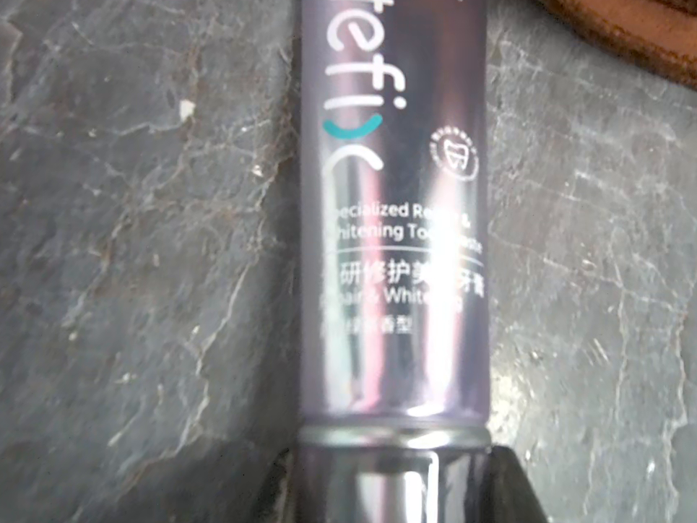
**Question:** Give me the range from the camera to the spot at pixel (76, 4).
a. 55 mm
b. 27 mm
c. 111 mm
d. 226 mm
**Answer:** c

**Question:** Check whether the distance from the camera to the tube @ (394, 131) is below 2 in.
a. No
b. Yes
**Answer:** a

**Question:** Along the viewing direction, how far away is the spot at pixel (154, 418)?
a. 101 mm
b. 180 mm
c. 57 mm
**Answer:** a

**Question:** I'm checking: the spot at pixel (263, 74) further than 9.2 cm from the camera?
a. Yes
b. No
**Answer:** a

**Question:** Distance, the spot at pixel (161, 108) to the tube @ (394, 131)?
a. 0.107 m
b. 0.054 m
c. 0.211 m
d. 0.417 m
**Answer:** b

